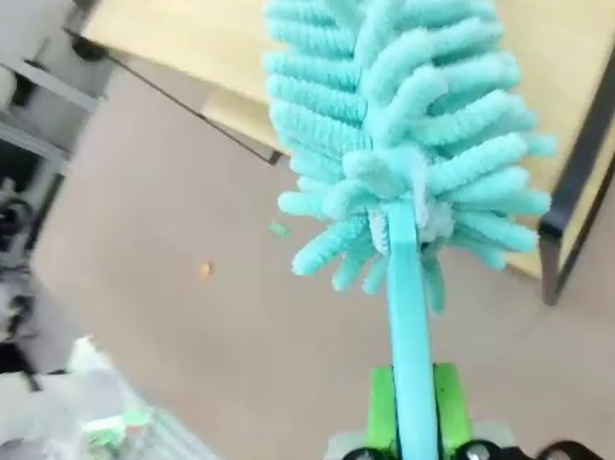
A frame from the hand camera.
What depth does the camera see pixel (152,217) at, in inches? Leave out the unit.

29.1

Taking pixel (519,117) as the closer one, how much farther is pixel (565,129), in inches? Leave out the unit.

2.3

depth of pixel (432,433)
(Unit: inches) Leave out the unit.

4.4

Who's farther from the camera here, pixel (29,68) or pixel (121,125)?

pixel (29,68)

Pixel (29,68) is how far from pixel (432,433), in inches? Leave out the unit.

90.0

